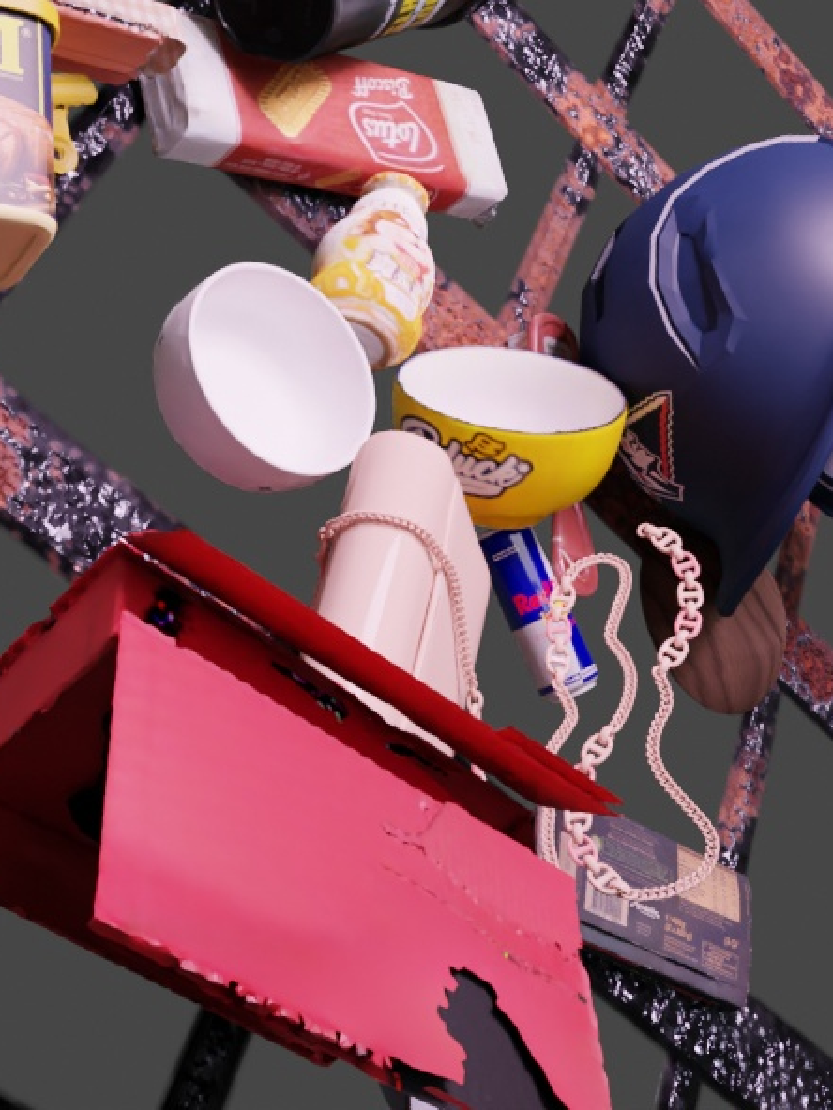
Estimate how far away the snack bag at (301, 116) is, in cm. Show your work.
Edges: (141, 78), (498, 159)
Real size ≈ 19.5 cm
Size in pixels = √((498 - 141)² + (159 - 78)²) = 366 px
Focal length ≈ 1720 px
Depth = focal length · real size / size in pixels = 1720 · 19.5 / 366 = 91.6 cm
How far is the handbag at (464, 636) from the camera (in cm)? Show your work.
Edges: (351, 473), (722, 847)
Real size ≈ 23.1 cm
Size in pixels = √((722 - 351)² + (847 - 473)²) = 527 px
Depth = focal length · real size / size in pixels = 1720 · 23.1 / 527 = 75.4 cm
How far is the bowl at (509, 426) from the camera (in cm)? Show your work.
Edges: (393, 423), (624, 423)
Real size ≈ 11.7 cm
Size in pixels = 624 - 393 = 231 px
Depth = focal length · real size / size in pixels = 1720 · 11.7 / 231 = 87.1 cm
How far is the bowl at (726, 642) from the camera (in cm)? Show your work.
Edges: (644, 547), (749, 710)
Real size ≈ 11.3 cm
Size in pixels = √((749 - 644)² + (710 - 547)²) = 194 px
Depth = focal length · real size / size in pixels = 1720 · 11.3 / 194 = 100.2 cm
